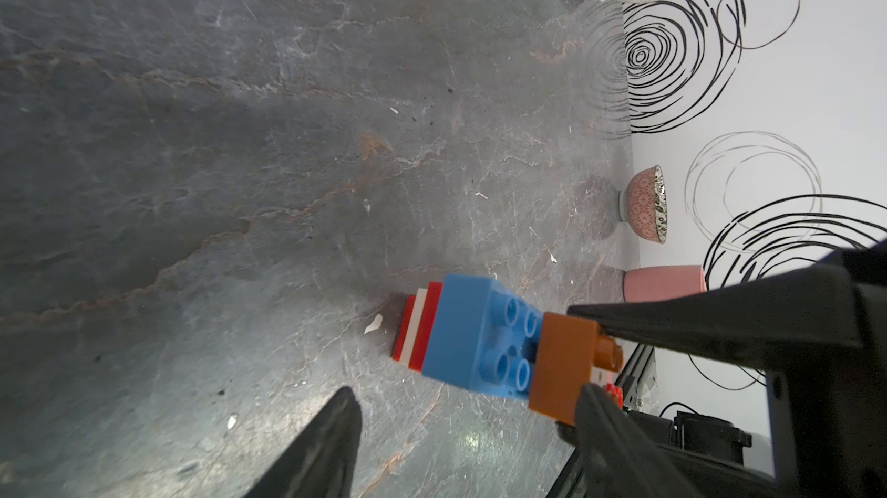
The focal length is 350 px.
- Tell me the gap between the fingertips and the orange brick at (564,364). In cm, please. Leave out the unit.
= 4.2
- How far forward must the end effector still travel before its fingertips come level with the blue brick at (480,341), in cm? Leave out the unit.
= 1.7
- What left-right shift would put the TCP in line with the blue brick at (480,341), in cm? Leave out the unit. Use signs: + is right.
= 0.5
